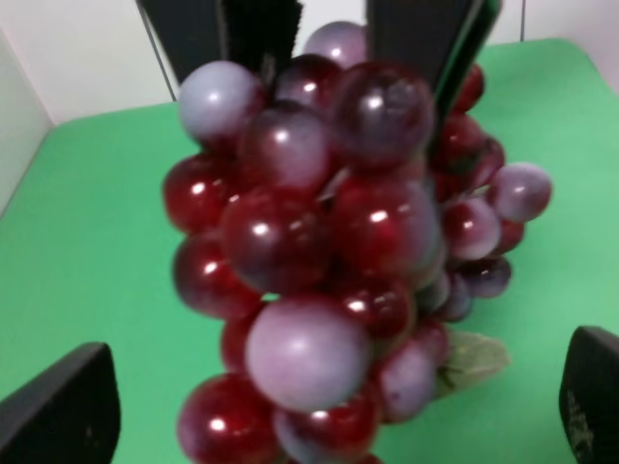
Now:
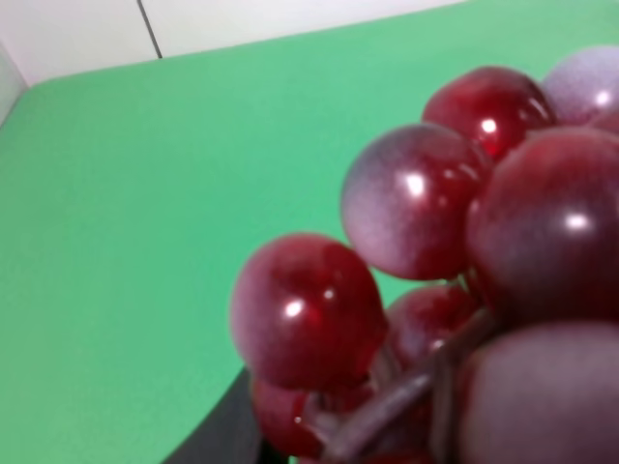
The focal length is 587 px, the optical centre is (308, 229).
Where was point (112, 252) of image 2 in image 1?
[137, 259]
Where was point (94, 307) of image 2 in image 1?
[122, 304]
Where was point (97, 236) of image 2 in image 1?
[124, 245]
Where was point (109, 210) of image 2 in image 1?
[134, 224]
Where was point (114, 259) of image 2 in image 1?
[139, 265]
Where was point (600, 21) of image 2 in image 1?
[562, 65]
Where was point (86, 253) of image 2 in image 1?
[115, 260]
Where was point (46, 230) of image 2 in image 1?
[79, 241]
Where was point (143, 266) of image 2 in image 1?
[164, 270]
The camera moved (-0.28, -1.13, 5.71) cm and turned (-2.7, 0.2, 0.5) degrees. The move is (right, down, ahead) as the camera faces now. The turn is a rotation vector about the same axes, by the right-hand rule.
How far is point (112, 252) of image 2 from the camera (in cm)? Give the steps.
Same point in image 1: (137, 259)
Lens distortion: small
Without the rotation = (137, 259) rotated by (2.7, -0.2, -0.5) degrees = (135, 233)
Shift in x = 135 - 112 = 23 px
Pixels from centre = 135 - 308 = -173 px
Depth = (focal length * move right - pixels from centre * move ahead) / shift = (587 * (-0.28) - (-173) * 5.71) / 23 = (-164.36 - (-987.83)) / 23 = 823.47 / 23 = 35.8 cm
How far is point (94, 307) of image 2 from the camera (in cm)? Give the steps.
Same point in image 1: (122, 304)
Lens distortion: small
Without the rotation = (122, 304) rotated by (2.7, -0.2, -0.5) degrees = (121, 278)
Shift in y = 278 - 307 = -29 px
Pixels from centre = 278 - 229 = 49 px
Depth = (focal length * move down - pixels from centre * move ahead) / shift = (587 * (-1.13) - 49 * 5.71) / (-29) = (-663.31 - 279.79) / (-29) = -943.1 / (-29) = 32.5 cm
